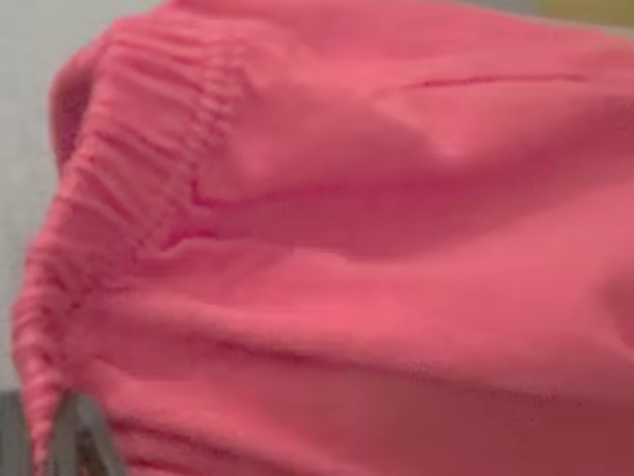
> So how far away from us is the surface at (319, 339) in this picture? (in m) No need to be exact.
0.11 metres
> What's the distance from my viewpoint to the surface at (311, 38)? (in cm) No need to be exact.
15 centimetres
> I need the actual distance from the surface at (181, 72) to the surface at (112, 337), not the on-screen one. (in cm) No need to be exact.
4 centimetres
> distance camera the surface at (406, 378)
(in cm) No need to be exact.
11 centimetres
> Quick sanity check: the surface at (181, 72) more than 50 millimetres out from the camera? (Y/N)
Y
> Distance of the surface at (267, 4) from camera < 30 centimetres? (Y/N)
Y
